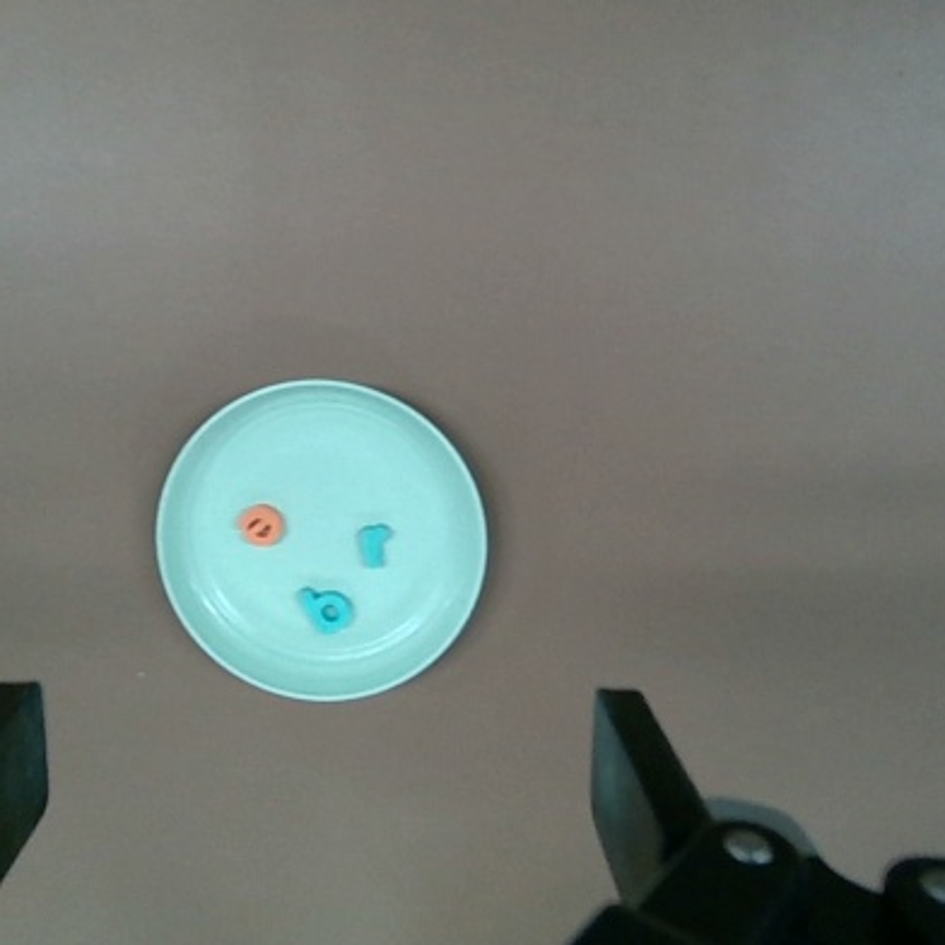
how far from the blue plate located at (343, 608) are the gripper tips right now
16.6 in
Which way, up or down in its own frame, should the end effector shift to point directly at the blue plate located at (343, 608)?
down
